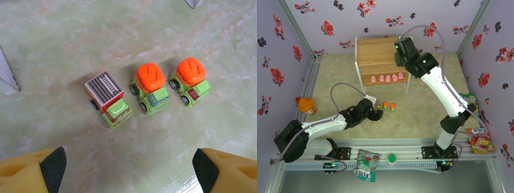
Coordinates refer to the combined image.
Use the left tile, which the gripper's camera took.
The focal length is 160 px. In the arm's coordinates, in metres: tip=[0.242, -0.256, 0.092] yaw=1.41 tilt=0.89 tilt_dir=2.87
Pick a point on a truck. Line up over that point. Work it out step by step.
Truck: pixel (109, 98)
Where the gripper would land: (120, 151)
Gap right in the picture ≈ -0.015 m
Gap up in the picture ≈ 0.044 m
Picture right, in the arm's axes = (cos(yaw), sin(yaw)) = (cos(1.41), sin(1.41)) = (0.160, 0.987)
Picture up, in the arm's axes = (-sin(yaw), cos(yaw)) = (-0.987, 0.160)
Move = gap right · picture right + gap up · picture up = -0.015 · (0.160, 0.987) + 0.044 · (-0.987, 0.160) = (-0.046, -0.008) m
Goal = tip + move = (0.242, -0.256) + (-0.046, -0.008) = (0.196, -0.264) m
Distance to move = √((-0.046)² + (-0.008)²) = 0.047 m
Lined up to begin with (within 0.02 m)? 0.047 ≥ 0.02, so no
